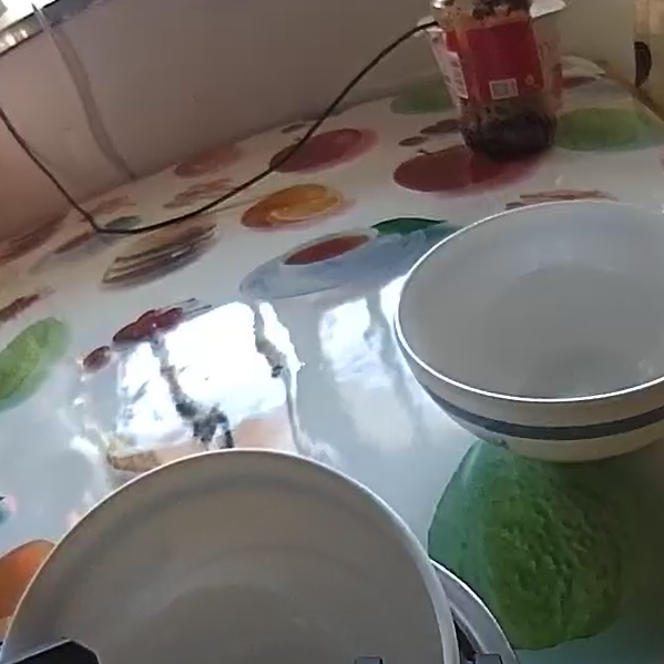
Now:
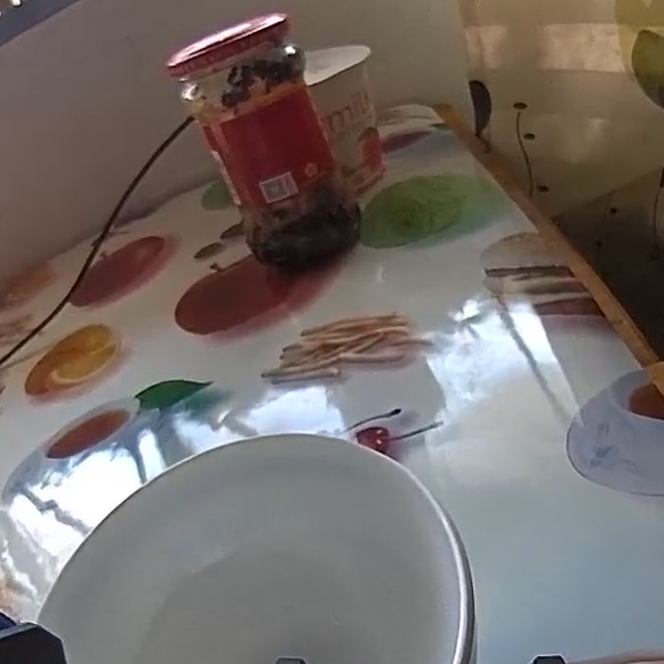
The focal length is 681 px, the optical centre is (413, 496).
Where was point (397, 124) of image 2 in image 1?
[569, 69]
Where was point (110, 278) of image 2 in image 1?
[315, 154]
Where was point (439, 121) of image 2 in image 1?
[602, 72]
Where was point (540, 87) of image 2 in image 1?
out of view
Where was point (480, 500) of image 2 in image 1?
out of view
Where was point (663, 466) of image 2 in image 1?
out of view
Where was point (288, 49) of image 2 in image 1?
out of view
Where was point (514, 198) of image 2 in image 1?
out of view
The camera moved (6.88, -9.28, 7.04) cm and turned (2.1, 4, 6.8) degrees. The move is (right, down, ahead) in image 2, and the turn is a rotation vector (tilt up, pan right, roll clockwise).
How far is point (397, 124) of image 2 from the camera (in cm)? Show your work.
Same point in image 1: (569, 69)
Lens distortion: too large to triangulate
Depth by eye ≈ 47.4 cm
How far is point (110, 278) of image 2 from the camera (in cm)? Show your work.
Same point in image 1: (315, 154)
Lens distortion: too large to triangulate
Depth by eye ≈ 44.1 cm
